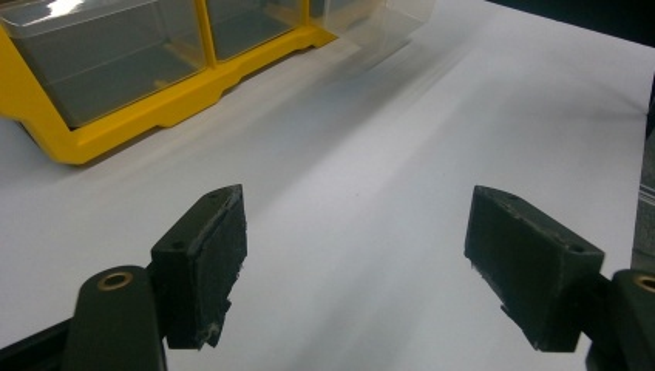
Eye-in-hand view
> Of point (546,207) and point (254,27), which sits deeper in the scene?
Point (254,27)
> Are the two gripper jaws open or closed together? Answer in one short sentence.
The gripper jaws are open.
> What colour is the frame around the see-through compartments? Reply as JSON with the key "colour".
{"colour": "yellow"}
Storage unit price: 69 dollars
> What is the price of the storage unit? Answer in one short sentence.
The storage unit costs 69 dollars.
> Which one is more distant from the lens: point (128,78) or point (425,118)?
Point (425,118)
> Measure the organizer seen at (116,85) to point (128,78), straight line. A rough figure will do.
0.01 m
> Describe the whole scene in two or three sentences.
A gripper with two dark jaws is seen above a smooth, pale surface. At the upper left is part of a storage unit with a coloured frame and see-through compartments. Soft shadows fall across the surface.
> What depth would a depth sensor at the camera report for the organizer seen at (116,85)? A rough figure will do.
0.23 m
